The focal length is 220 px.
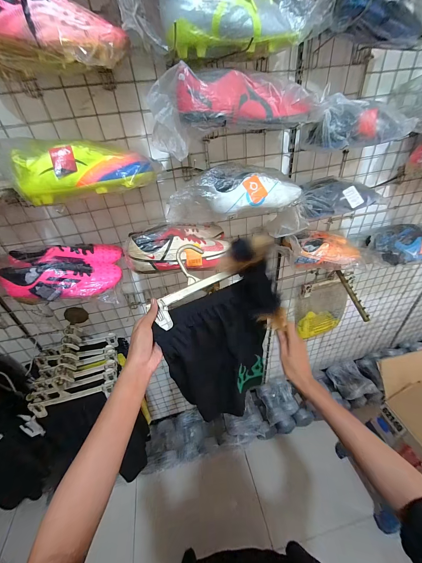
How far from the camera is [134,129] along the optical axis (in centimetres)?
54.8

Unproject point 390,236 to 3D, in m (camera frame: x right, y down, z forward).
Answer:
(0.621, -0.157, 0.782)

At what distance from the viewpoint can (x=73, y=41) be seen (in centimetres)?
30.8

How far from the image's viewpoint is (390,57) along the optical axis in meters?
0.591

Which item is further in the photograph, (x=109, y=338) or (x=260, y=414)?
(x=260, y=414)

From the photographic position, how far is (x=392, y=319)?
1.377 metres

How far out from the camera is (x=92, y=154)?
41.8cm

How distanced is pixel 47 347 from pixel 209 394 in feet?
2.199

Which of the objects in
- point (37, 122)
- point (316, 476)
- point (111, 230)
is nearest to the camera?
point (37, 122)

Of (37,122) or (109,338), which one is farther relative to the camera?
(109,338)

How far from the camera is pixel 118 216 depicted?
2.119 feet

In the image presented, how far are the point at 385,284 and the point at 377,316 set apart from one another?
0.256m

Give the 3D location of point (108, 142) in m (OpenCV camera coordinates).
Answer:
(-0.246, -0.333, 0.536)

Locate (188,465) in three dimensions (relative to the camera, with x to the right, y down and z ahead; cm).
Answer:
(-12.5, 99.7, 122.2)

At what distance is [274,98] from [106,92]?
0.367m

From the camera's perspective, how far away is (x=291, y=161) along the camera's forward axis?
683mm

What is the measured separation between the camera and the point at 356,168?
750mm

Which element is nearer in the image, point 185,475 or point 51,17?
point 51,17

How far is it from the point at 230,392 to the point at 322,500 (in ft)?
3.416

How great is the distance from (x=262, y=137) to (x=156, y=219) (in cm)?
37.6

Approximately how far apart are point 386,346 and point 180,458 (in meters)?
1.473

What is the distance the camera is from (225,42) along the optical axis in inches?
14.57

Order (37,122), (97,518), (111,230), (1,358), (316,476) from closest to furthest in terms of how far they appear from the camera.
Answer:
(97,518) < (37,122) < (111,230) < (1,358) < (316,476)
